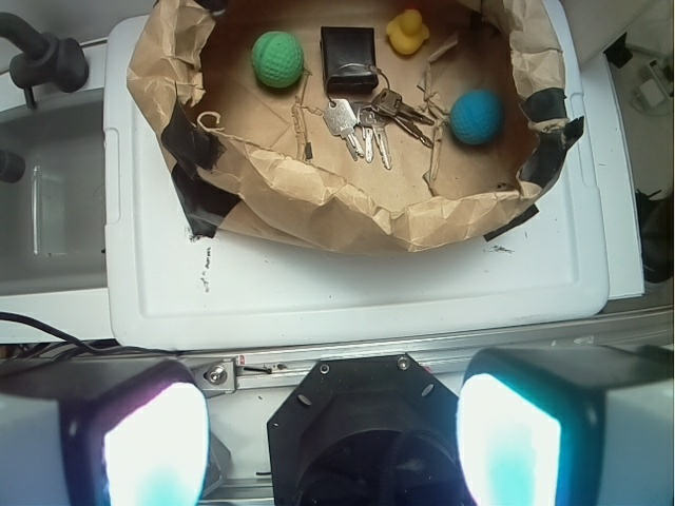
1. Find the distance between the black wallet seen at (348,55) and the camera.
(A) 26.7 centimetres
(B) 15.6 centimetres
A
2. Estimate the distance that separates the brown paper basin seen at (315,206) and the blue ball seen at (475,117).
(A) 30.1 centimetres
(B) 4.6 centimetres
(C) 8.7 centimetres
(D) 16.2 centimetres
D
3. What is the Euclidean distance between the yellow rubber duck seen at (408,31) and the surface at (528,256)?
(A) 5.4 centimetres
(B) 10.5 centimetres
(C) 20.7 centimetres
C
4. If I'm looking through this camera, how far away is the white bench seen at (348,285)?
(A) 28.0 centimetres
(B) 117.7 centimetres
(C) 13.6 centimetres
(D) 57.4 centimetres
A
5. Please report the distance between the lens and the green ball seen at (276,59).
(A) 43.9 centimetres
(B) 15.0 centimetres
(C) 25.7 centimetres
C
6. I'd like the distance from the camera to the surface at (645,309).
(A) 27.4 centimetres
(B) 13.0 centimetres
A
7. Work out whether the brown paper basin seen at (315,206) or the blue ball seen at (475,117) is the more distant one.
(A) the blue ball
(B) the brown paper basin
A
8. I'd like to know the distance between the green ball seen at (276,59) and the black wallet seen at (348,55).
(A) 9.6 centimetres
(B) 5.7 centimetres
(C) 3.4 centimetres
B
